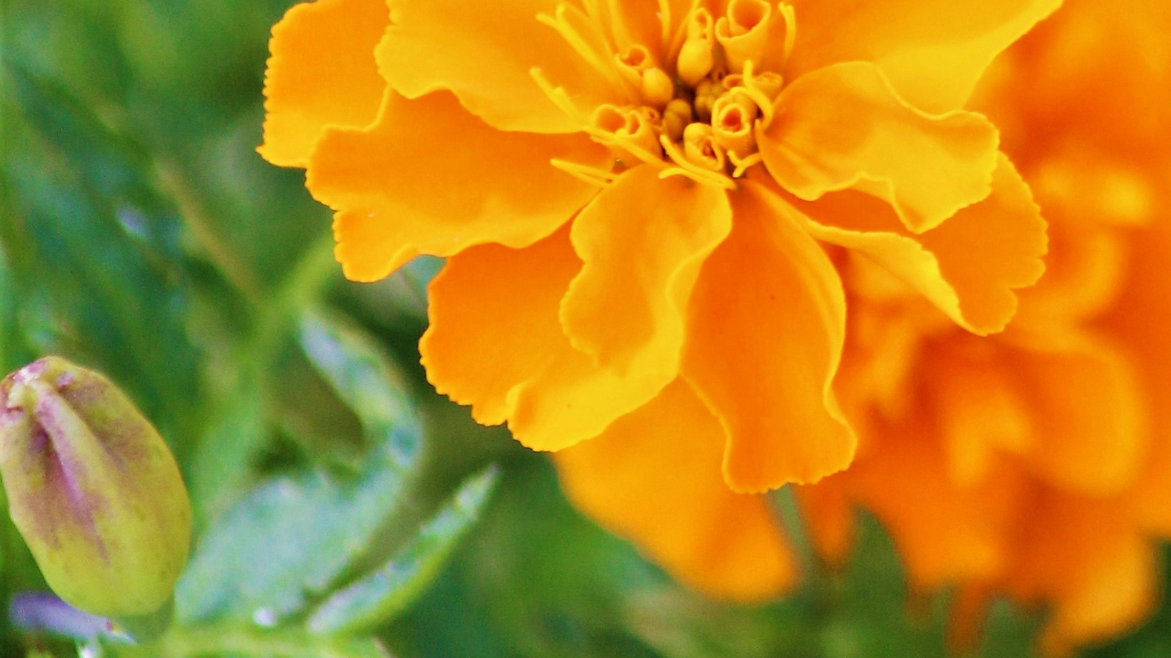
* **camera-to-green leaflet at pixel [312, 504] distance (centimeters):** 14.4
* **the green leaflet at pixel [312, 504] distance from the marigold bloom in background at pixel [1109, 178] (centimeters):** 4.8
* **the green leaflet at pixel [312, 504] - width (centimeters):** 0.6
